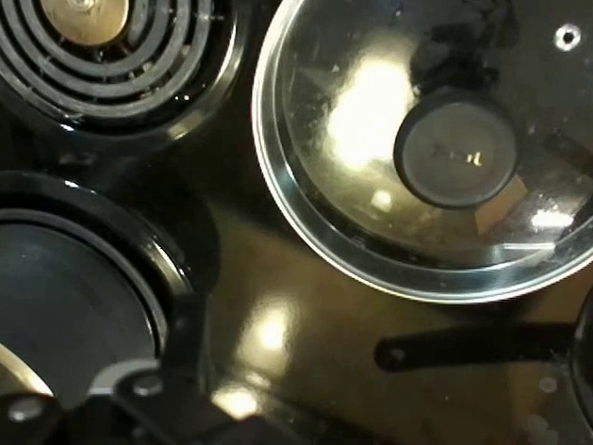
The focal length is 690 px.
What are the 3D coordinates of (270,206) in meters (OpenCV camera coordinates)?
(-0.016, -0.010, 0.424)

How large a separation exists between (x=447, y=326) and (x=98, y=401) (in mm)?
348

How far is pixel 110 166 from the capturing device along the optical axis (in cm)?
43.1

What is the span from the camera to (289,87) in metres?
0.376

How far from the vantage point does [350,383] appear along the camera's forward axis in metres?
0.470

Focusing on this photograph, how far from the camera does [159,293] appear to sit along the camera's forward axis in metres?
0.455

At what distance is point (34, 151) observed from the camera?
0.438 metres

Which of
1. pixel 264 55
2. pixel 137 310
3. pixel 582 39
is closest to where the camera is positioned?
pixel 582 39

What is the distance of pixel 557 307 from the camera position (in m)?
0.417

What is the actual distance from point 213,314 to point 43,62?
0.627 feet

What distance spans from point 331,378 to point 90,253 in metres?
0.182

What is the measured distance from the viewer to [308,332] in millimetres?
459

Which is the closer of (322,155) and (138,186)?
(322,155)

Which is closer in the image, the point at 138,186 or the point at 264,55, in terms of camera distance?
the point at 264,55

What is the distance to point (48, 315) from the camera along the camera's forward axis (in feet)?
1.226

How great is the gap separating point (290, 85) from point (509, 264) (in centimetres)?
16.0

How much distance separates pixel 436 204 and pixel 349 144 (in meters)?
0.089

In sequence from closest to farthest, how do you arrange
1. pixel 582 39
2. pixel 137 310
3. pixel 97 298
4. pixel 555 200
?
pixel 582 39
pixel 555 200
pixel 97 298
pixel 137 310

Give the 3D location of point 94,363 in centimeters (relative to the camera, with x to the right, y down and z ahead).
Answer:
(-11.4, 8.0, 38.5)

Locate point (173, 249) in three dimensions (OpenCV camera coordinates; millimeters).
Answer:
(-80, 18, 447)

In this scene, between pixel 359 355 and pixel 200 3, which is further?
pixel 359 355

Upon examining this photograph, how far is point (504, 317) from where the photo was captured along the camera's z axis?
1.399ft

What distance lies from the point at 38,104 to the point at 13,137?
0.040 meters
